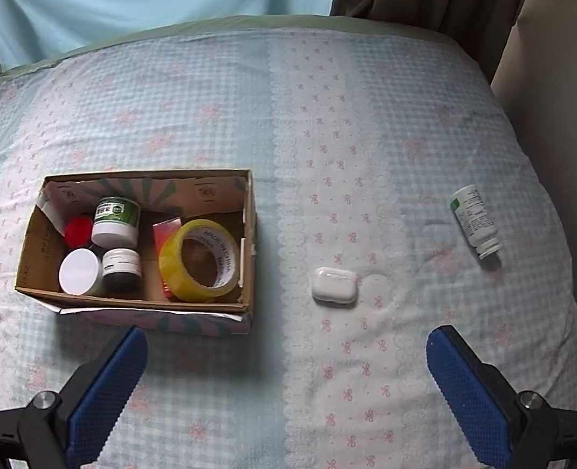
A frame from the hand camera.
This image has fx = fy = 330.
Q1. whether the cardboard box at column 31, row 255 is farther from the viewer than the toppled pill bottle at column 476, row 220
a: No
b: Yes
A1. a

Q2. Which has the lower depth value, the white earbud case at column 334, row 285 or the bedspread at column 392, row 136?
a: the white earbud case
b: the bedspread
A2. a

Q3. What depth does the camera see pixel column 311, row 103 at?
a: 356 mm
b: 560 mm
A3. b

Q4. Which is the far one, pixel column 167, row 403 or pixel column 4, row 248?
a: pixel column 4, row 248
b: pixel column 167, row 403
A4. a

